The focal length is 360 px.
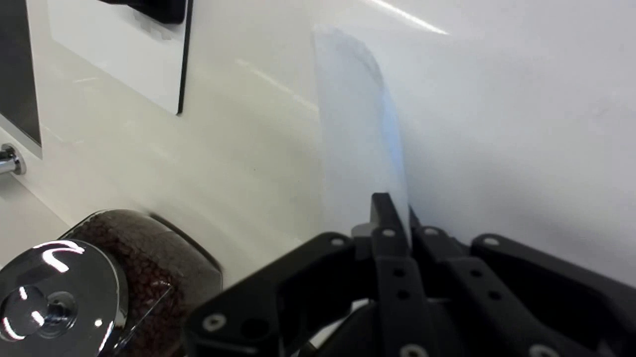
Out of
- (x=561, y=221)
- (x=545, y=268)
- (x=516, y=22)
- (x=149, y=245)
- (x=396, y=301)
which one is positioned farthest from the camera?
(x=149, y=245)

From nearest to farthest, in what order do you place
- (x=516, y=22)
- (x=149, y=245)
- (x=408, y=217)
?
(x=408, y=217)
(x=516, y=22)
(x=149, y=245)

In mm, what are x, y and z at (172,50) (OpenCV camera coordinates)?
(-137, -120, 337)

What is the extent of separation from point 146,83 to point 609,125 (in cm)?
38.5

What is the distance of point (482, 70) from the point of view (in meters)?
0.219

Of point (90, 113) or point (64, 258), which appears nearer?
point (64, 258)

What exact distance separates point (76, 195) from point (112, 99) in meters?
0.214

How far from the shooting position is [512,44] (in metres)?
0.207

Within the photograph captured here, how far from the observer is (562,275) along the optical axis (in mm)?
103

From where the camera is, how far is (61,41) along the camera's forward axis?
42.6cm

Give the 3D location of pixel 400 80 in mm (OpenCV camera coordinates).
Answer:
(54, -68, 246)

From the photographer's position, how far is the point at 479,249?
118 mm

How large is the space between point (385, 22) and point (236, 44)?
0.430 feet

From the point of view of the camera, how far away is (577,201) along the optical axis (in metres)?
0.218

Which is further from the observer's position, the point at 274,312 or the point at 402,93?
the point at 402,93

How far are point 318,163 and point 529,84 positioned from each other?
0.524 ft

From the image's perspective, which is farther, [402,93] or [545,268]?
[402,93]

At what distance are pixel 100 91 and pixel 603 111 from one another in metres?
0.472

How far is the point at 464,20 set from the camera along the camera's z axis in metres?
0.214

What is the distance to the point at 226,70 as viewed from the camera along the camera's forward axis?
0.320m

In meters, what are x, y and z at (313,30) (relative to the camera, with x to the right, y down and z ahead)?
(-0.005, -0.108, 0.263)

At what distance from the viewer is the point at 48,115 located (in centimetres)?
50.9

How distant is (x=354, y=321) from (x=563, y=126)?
18.8 centimetres
